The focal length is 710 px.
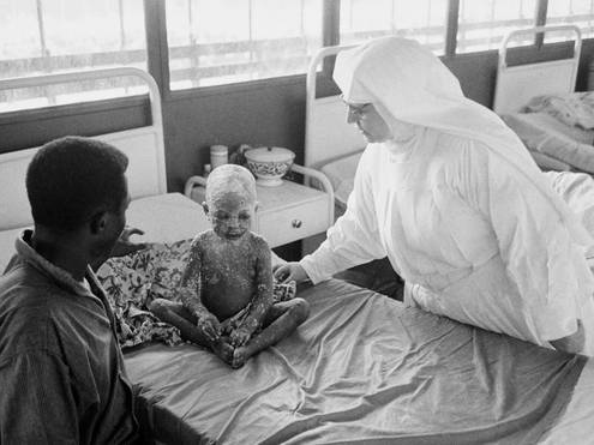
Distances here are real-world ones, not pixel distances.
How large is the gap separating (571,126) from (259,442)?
4476mm

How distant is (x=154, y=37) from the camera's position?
3.46 meters

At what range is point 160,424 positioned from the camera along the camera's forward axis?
73.7 inches

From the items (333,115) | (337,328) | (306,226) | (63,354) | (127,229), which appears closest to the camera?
(63,354)

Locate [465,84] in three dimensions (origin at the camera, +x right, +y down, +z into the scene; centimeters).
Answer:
(129, -106, 547)

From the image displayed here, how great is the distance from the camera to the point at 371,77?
2.18 metres

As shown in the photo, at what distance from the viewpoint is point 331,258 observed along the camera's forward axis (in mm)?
2651

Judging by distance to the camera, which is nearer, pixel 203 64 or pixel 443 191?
pixel 443 191

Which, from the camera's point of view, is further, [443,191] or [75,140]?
[443,191]

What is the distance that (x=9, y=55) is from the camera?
119 inches

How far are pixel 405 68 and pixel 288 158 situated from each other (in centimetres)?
160

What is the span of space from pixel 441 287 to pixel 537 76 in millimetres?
4123

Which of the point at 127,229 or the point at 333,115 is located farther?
the point at 333,115

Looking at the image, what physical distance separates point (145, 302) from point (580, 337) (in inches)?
56.8

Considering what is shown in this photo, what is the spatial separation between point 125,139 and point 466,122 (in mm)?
1751

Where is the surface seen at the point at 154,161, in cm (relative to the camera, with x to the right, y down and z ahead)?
(-70, -30, 347)

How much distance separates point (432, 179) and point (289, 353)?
701mm

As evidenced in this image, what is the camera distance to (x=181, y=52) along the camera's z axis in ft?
12.0

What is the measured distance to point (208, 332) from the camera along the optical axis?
2.17 metres

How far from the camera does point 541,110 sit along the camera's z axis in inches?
222

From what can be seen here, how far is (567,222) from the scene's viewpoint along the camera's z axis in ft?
7.00

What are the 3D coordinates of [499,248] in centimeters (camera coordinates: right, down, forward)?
(63, 8, 220)

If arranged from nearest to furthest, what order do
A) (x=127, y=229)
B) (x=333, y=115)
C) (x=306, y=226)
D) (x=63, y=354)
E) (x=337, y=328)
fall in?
(x=63, y=354)
(x=127, y=229)
(x=337, y=328)
(x=306, y=226)
(x=333, y=115)
